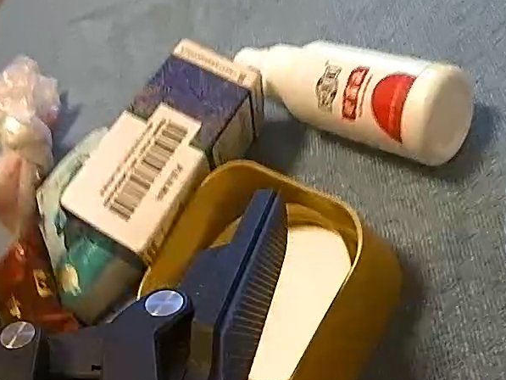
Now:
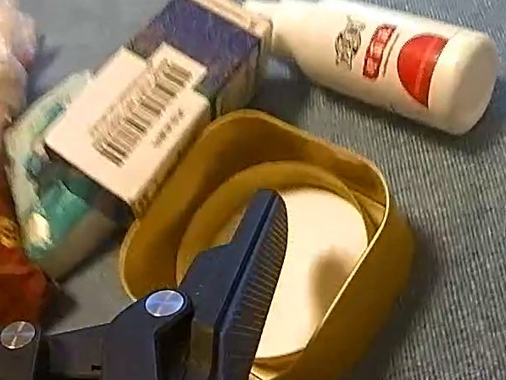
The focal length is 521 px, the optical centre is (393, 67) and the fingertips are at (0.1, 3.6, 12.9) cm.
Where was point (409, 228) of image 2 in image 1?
[396, 258]
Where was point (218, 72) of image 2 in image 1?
[212, 126]
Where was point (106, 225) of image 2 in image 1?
[128, 272]
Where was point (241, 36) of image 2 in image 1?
[232, 89]
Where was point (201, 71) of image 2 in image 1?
[196, 127]
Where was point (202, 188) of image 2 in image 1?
[204, 236]
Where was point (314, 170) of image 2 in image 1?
[304, 210]
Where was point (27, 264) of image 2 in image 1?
[61, 311]
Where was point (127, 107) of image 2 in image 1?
[132, 166]
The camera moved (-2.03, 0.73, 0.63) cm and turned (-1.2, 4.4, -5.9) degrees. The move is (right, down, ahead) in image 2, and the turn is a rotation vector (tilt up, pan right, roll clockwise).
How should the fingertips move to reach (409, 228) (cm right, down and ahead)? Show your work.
Match in image 1: (396, 258)
Lens distortion: small
Without the rotation = (396, 258) rotated by (1.2, -4.4, 5.9) degrees = (337, 244)
Disparity in x = 337 - 409 = -72 px
Pixels from centre = 337 - 393 = -56 px
Depth = (focal length × move right - pixels from centre × move ahead) / disparity = (521 × (-2.03) - (-56) × 0.63) / (-72) = (-1057.63 - (-35.28)) / (-72) = -1022.35 / (-72) = 14.2 cm
Right of the camera = (x - centre x) × depth / focal length = (409 - 393) × 14.2 / 521 = 0.4 cm
Down from the camera = (y - centre y) × depth / focal length = (228 - 67) × 14.2 / 521 = 4.4 cm
From the fingertips = (right, down, depth) - fingertips = (0.4, 4.4, 14.2) - (0.1, 3.6, 12.9) = (0.3, 0.8, 1.3) cm
Would the fingertips close on that exact spot? maybe
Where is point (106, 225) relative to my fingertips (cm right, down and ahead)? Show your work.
Match in image 1: (128, 272)
Lens distortion: too large to triangulate
Estimated depth ≈ 15.5 cm
Right of the camera ≈ -10.0 cm
Down from the camera ≈ 5.5 cm
From the fingertips = (right, down, depth) - fingertips = (-10.0, 5.5, 15.5) - (0.1, 3.6, 12.9) = (-10.1, 1.9, 2.6) cm
Would the fingertips close on that exact spot? no
